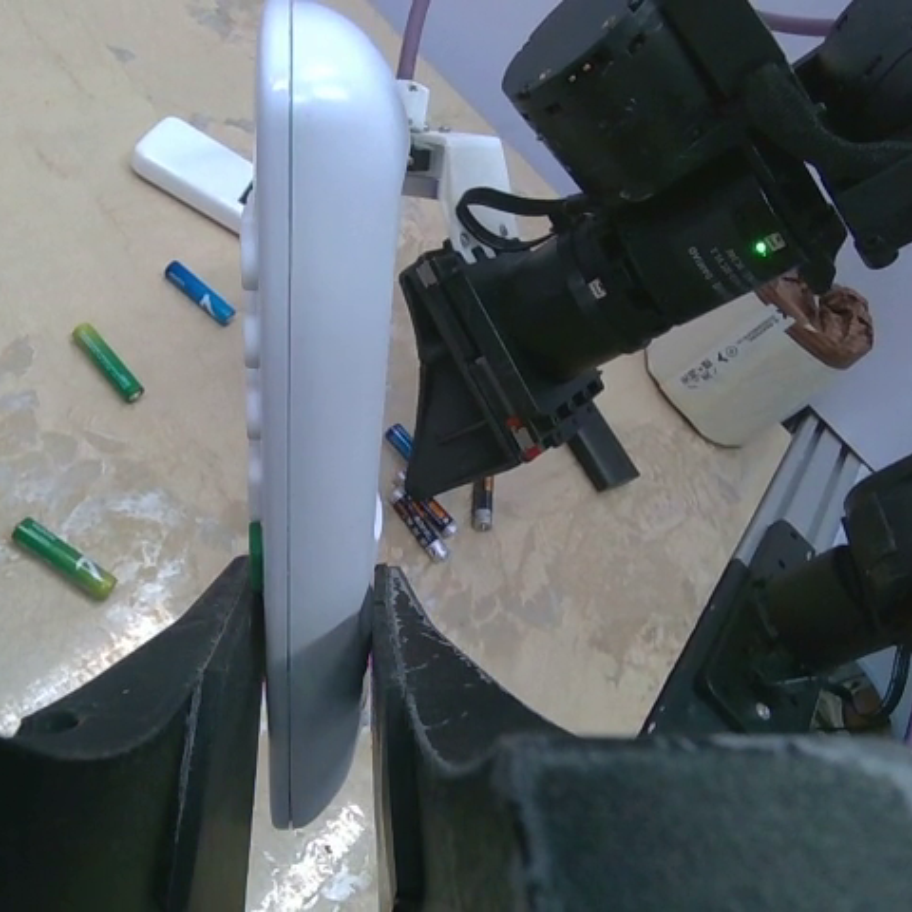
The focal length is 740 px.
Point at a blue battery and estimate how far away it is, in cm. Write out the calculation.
Position in the image: (209, 303)
Edge pixels: (168, 266), (230, 319)
Size in the image = √((230 − 168)² + (319 − 266)²) = 82 px
Actual size ≈ 4.4 cm
Depth = focal length × actual size ÷ size in the image = 740 × 4.4 ÷ 82 = 39.7 cm
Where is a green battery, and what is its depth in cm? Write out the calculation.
Position in the image: (33, 536)
Edge pixels: (18, 527), (111, 592)
Size in the image = √((111 − 18)² + (592 − 527)²) = 113 px
Actual size ≈ 4.3 cm
Depth = focal length × actual size ÷ size in the image = 740 × 4.3 ÷ 113 = 28.2 cm
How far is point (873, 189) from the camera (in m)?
0.223
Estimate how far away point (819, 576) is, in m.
0.434
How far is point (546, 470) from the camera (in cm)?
46.4
